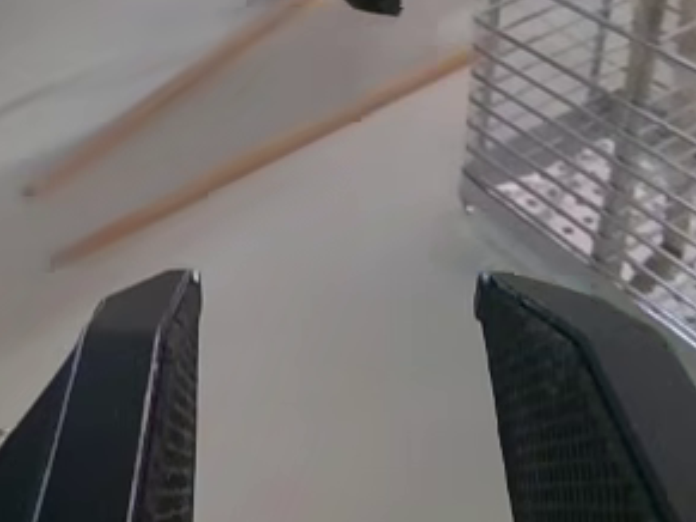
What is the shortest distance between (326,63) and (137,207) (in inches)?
4.92

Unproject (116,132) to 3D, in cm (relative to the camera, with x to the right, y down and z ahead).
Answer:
(-10.2, -5.6, 40.6)

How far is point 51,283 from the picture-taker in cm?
34.2

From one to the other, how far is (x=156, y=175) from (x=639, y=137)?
191 millimetres

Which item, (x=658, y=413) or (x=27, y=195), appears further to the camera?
(x=27, y=195)

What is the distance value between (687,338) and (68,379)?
0.928 ft

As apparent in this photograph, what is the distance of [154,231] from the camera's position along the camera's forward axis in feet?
1.189

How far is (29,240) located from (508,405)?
0.300 metres

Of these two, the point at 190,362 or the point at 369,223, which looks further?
the point at 369,223

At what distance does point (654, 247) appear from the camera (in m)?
0.328

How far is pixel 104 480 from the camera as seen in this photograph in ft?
0.206

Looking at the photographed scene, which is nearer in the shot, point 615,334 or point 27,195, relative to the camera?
point 615,334

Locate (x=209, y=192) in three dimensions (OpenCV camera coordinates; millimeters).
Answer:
(-56, -28, 379)

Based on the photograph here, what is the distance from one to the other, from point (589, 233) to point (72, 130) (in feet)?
0.722

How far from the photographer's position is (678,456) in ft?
0.225

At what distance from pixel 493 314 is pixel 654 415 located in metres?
0.027

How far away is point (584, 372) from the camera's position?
2.98 inches

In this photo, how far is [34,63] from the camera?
0.444 metres

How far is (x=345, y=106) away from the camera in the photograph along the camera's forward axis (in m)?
0.421

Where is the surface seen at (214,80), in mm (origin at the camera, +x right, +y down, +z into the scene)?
(-62, -84, 435)

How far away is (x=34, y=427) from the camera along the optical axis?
6.8cm
